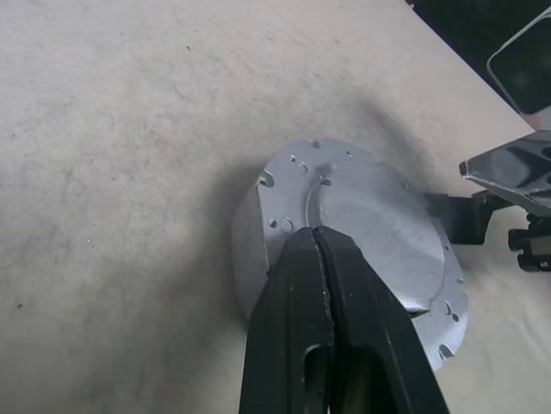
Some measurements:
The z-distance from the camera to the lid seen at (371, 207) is 5.1 inches.
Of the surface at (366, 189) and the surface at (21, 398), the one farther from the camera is the surface at (366, 189).
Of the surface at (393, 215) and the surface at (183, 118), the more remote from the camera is the surface at (183, 118).
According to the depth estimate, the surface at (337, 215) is 4.7 inches from the camera.
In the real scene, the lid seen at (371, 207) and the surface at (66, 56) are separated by 5.5 inches, point to point.
